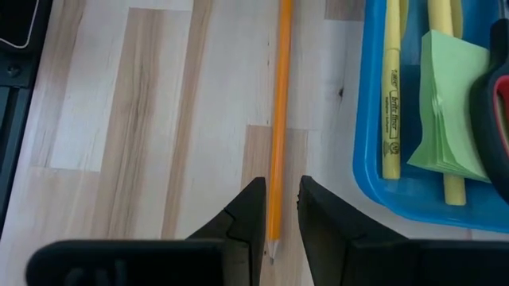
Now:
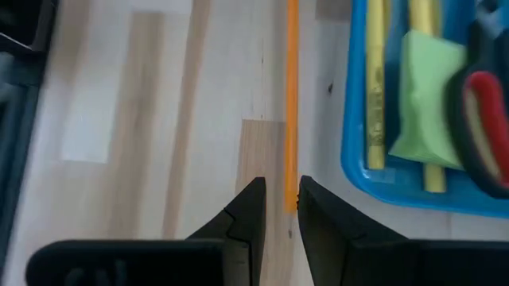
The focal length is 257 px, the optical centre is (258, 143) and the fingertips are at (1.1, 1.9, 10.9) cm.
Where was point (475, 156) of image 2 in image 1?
[503, 166]
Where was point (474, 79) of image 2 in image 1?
[500, 83]
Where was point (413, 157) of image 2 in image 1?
[433, 167]
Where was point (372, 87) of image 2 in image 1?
[388, 91]
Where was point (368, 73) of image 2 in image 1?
[384, 75]
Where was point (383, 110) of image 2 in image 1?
[399, 116]
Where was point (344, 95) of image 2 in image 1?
[357, 98]
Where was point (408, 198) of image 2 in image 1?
[426, 212]
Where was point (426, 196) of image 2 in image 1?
[446, 210]
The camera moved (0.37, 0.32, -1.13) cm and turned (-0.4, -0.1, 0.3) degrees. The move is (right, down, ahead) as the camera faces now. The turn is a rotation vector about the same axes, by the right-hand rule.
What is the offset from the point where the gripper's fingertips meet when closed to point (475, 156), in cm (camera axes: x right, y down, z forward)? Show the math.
In image 1: (503, 166)
Lens distortion: small
Corrected for the turn = (503, 166) rotated by (0.4, 0.1, -0.3) degrees = (504, 163)
Parallax in x = 504 − 475 = 29 px
Pixels from centre = 504 − 258 = 246 px
Depth = (focal length × move right − pixels from centre × move ahead) ÷ parallax = (257 × 0.37 − 246 × (-1.13)) ÷ 29 = (95.09 − (-277.98)) ÷ 29 = 373.07 ÷ 29 = 12.9 cm
Right of the camera ≈ 11.1 cm
Down from the camera ≈ 0.7 cm
Offset = (right, down, depth) − fingertips = (11.1, 0.7, 12.9) − (1.1, 1.9, 10.9) = (10.0, -1.2, 2.0) cm
Between the fingers? no
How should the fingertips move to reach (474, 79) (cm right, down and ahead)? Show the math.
In image 1: (500, 83)
Lens distortion: small
Corrected for the turn = (500, 83) rotated by (0.4, 0.1, -0.3) degrees = (501, 80)
Parallax in x = 501 − 474 = 27 px
Pixels from centre = 501 − 258 = 243 px
Depth = (focal length × move right − pixels from centre × move ahead) ÷ parallax = (257 × 0.37 − 243 × (-1.13)) ÷ 27 = (95.09 − (-274.59)) ÷ 27 = 369.68 ÷ 27 = 13.7 cm
Right of the camera ≈ 11.7 cm
Down from the camera ≈ -3.5 cm
Offset = (right, down, depth) − fingertips = (11.7, -3.5, 13.7) − (1.1, 1.9, 10.9) = (10.6, -5.4, 2.8) cm
Between the fingers? no
